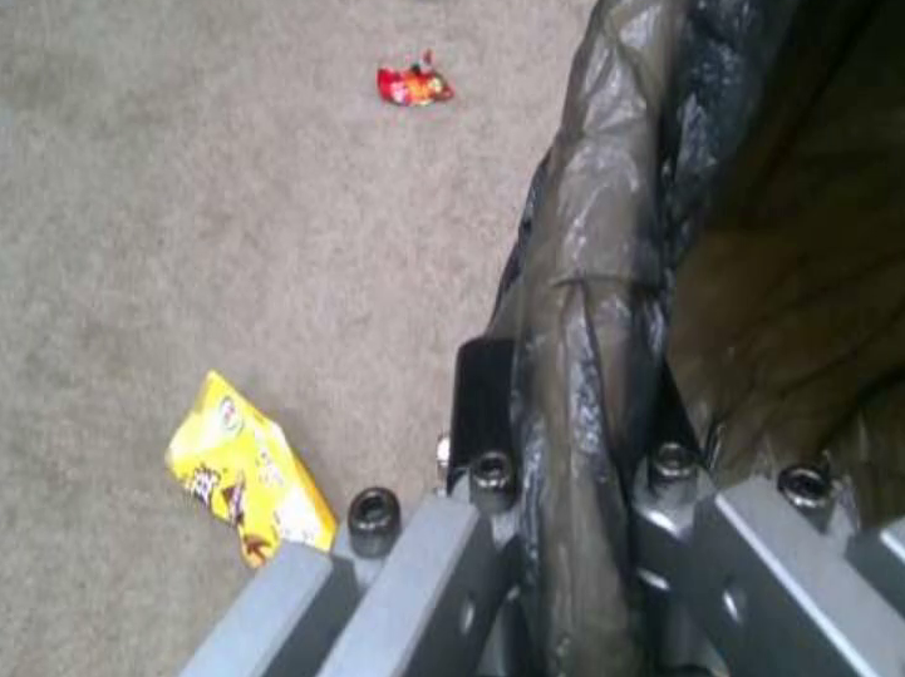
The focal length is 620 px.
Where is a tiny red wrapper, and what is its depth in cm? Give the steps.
Position in the image: (418, 85)
Edge pixels: (381, 96), (440, 74)
Span in pixels = √((440 - 381)² + (96 - 74)²) = 63 px
True span ≈ 7.0 cm
Depth = focal length × true span / span in pixels = 620 × 7.0 / 63 = 68.9 cm
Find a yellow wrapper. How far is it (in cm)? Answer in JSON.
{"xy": [230, 455], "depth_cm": 46.1}
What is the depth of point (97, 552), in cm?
44.2
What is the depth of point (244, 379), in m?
0.512
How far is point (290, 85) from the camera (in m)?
0.689
